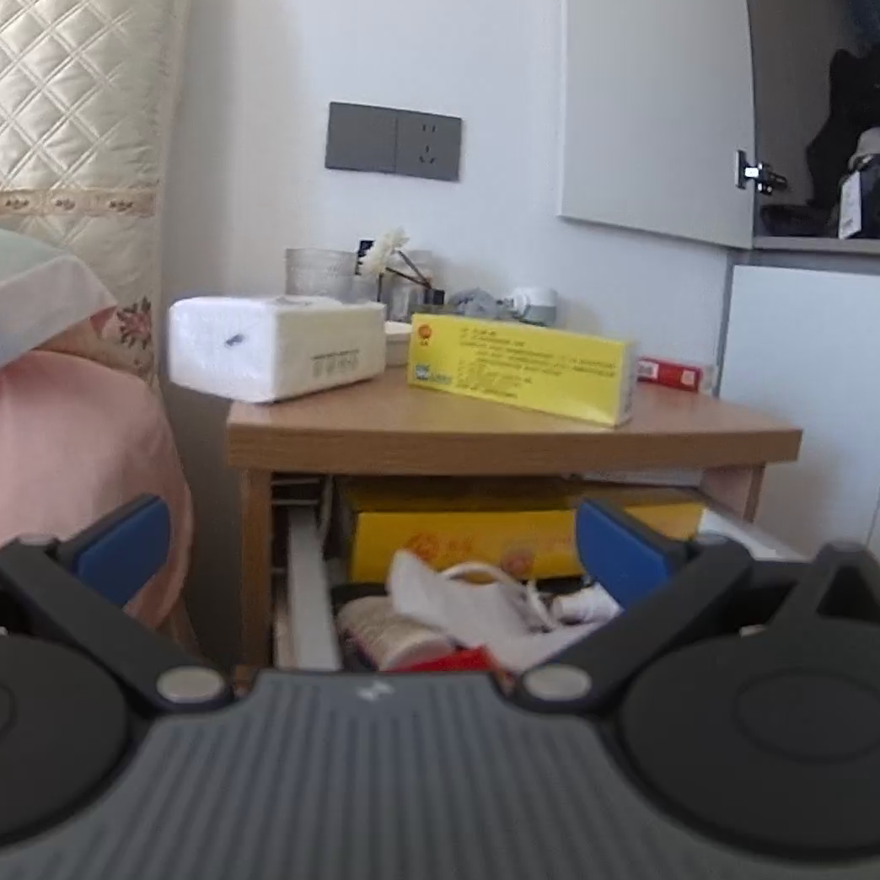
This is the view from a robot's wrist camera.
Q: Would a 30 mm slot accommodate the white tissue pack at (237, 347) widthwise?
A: no
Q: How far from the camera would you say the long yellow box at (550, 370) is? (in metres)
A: 0.388 m
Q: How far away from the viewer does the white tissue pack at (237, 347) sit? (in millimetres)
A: 361 mm
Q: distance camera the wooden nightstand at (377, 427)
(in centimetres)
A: 33.2 cm
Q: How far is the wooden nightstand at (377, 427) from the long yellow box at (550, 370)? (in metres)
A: 0.127 m
